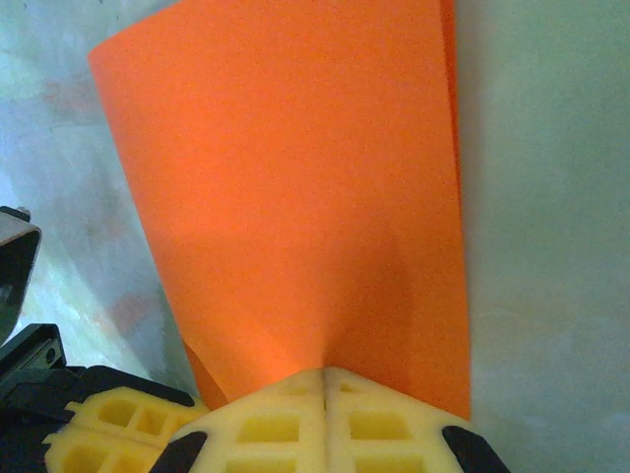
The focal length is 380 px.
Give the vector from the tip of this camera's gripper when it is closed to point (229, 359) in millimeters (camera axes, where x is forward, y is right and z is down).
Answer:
(28, -30, 2)

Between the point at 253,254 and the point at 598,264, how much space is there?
73 mm

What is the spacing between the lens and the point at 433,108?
61mm

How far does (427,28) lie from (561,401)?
0.204 feet

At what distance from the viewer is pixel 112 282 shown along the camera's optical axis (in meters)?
0.171

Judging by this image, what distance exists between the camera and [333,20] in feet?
0.219

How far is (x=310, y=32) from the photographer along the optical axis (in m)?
0.070

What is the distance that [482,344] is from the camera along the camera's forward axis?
0.067 metres

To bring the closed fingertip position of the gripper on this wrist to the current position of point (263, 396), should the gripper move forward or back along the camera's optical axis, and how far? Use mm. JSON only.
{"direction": "back", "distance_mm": 17}

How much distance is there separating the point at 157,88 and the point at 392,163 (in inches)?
2.92

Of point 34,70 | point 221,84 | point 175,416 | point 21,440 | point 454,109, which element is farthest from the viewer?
point 34,70

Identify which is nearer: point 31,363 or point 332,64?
point 332,64

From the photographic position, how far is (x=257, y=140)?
8.7 centimetres

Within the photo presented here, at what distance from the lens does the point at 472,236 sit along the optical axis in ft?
0.207

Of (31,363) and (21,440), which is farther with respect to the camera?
(31,363)

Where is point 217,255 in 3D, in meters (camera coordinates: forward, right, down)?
(0.110, -0.029, 0.005)

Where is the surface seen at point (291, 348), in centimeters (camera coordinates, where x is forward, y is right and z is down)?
(9.9, -0.7, 2.9)

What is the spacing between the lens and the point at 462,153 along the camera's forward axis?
0.199 feet

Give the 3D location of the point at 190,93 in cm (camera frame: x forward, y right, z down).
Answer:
(9.7, -3.2, -3.7)

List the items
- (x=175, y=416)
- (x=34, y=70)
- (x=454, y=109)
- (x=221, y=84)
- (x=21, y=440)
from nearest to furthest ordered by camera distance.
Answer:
1. (x=454, y=109)
2. (x=221, y=84)
3. (x=21, y=440)
4. (x=175, y=416)
5. (x=34, y=70)

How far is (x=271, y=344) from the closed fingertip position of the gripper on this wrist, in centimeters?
2.0

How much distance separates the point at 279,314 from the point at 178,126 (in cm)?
5.8

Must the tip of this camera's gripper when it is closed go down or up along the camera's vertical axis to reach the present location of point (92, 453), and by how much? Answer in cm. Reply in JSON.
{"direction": "down", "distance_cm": 2.7}

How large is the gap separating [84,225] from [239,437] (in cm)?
15.0

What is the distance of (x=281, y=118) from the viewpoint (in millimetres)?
81

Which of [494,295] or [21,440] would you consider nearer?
[494,295]
